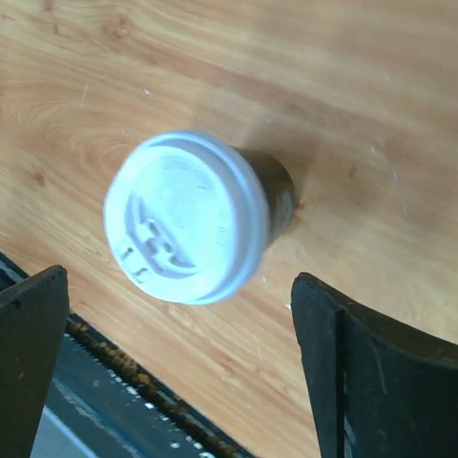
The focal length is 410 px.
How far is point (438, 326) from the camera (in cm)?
24.0
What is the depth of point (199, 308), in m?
0.334
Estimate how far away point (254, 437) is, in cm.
33.1
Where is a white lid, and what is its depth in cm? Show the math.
Position in the image: (186, 215)
Edges: (115, 177), (260, 260)
Apparent span = sqrt((260 - 115)**2 + (260 - 177)**2) = 167 px
Actual span ~ 8.7 cm
Distance from the camera = focal length * actual span / apparent span = 410 * 8.7 / 167 = 21.4 cm
